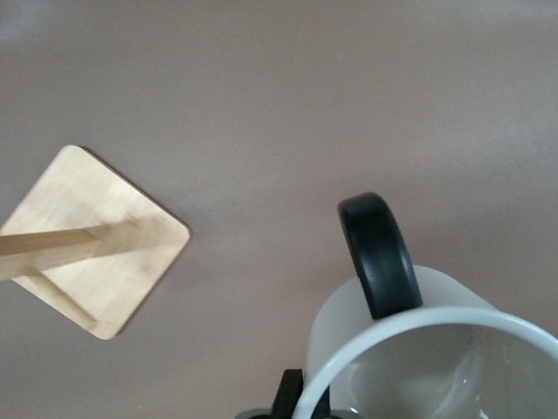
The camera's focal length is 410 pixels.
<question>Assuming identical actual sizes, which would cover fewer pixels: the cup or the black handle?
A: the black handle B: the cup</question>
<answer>B</answer>
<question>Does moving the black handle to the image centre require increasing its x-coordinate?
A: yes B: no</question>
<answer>B</answer>
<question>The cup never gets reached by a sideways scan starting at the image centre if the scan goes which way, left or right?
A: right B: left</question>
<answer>B</answer>
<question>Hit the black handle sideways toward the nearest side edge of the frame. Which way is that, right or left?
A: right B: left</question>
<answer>A</answer>
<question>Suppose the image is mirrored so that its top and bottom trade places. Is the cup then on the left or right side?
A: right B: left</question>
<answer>A</answer>
